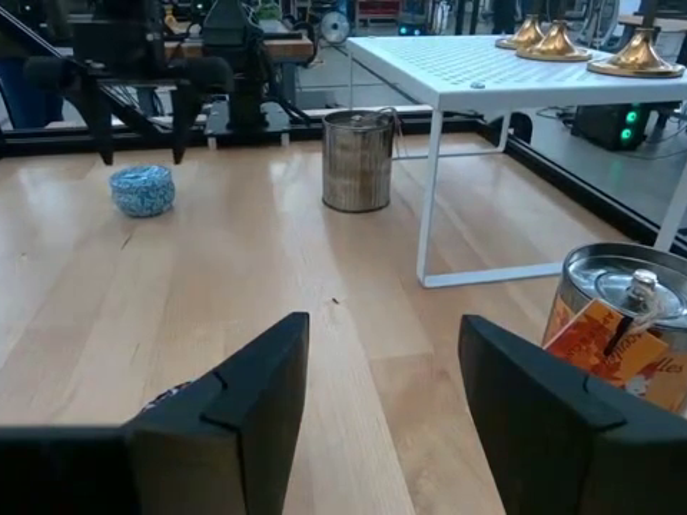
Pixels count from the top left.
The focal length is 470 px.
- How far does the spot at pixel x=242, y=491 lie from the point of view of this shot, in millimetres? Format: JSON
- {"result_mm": 60}
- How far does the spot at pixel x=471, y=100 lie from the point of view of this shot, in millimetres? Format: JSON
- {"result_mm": 297}
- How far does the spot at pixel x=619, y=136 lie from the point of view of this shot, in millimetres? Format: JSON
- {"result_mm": 3271}
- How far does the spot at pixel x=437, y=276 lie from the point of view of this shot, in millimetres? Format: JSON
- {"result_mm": 383}
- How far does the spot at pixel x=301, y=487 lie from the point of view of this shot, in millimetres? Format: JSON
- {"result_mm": 227}
